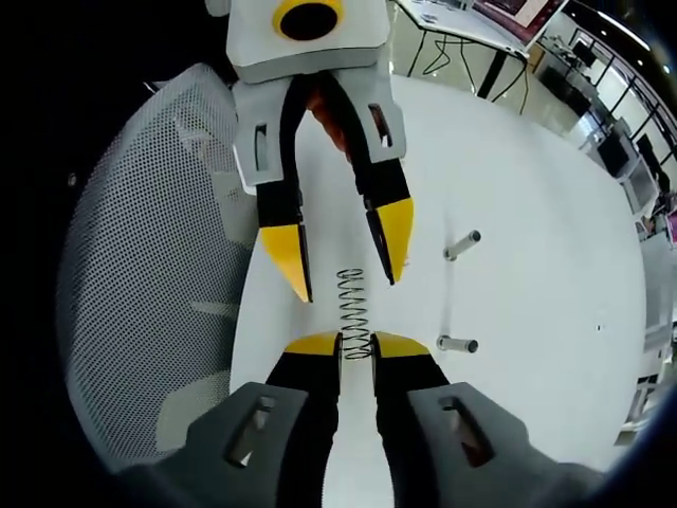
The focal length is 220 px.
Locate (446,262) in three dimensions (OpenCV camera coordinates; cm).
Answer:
(11.4, 1.9, 23.6)

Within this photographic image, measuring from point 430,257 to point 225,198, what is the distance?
23.7 centimetres

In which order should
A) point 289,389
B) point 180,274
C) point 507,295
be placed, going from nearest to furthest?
point 289,389, point 180,274, point 507,295

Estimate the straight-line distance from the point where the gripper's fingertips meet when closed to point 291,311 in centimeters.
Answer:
10.1

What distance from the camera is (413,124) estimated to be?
32.8 centimetres

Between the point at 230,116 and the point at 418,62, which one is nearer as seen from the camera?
the point at 230,116

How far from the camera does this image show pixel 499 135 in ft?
1.105

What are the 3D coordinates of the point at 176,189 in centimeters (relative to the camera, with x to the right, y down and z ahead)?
(-16.0, -5.3, 16.2)

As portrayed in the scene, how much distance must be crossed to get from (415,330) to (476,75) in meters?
1.150

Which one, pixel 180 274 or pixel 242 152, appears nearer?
pixel 242 152

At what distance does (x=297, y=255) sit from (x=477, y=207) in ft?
0.869

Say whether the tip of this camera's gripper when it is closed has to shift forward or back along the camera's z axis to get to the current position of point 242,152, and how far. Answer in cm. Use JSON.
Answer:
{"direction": "back", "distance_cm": 2.6}

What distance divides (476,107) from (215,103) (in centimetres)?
49.6

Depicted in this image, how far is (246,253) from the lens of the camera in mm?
258

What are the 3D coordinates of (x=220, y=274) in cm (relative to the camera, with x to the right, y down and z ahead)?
(-14.1, 3.1, 22.2)

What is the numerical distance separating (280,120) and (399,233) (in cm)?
8.6

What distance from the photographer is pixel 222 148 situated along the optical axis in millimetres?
204

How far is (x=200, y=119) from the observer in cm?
16.6

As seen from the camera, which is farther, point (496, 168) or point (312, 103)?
point (496, 168)

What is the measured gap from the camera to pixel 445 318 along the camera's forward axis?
21.1cm

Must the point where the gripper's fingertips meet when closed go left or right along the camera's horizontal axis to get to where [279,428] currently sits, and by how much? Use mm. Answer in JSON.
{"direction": "left", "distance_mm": 22}

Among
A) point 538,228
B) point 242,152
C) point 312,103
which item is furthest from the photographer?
point 538,228

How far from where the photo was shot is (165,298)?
0.516ft

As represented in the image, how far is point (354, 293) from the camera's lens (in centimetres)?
21.9

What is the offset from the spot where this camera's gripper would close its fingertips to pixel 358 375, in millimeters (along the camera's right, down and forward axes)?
(7, 59, 60)

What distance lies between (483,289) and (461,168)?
0.601ft

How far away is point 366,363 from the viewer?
19.1cm
